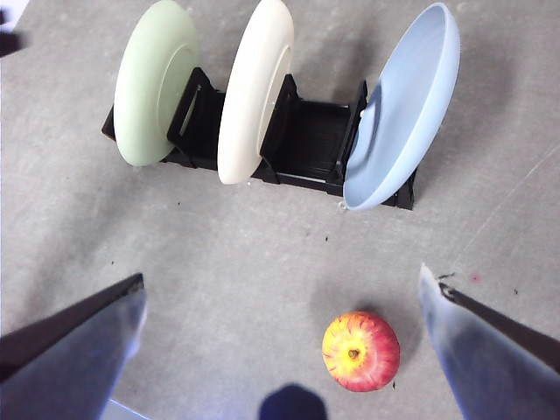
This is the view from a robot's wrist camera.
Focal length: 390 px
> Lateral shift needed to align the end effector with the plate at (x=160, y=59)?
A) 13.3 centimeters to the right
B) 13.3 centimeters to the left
B) 13.3 centimeters to the left
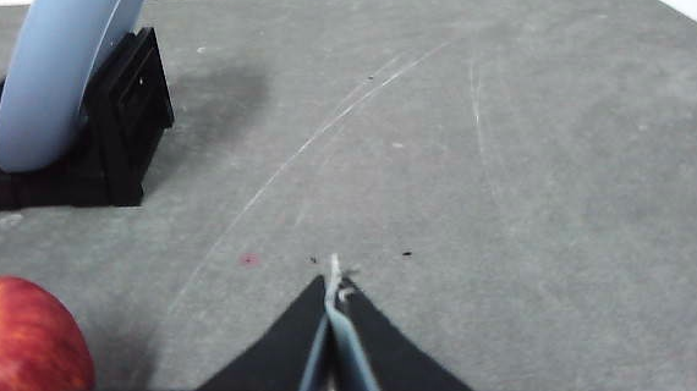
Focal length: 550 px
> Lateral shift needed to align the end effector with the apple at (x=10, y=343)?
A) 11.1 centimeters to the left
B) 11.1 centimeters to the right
A) 11.1 centimeters to the left
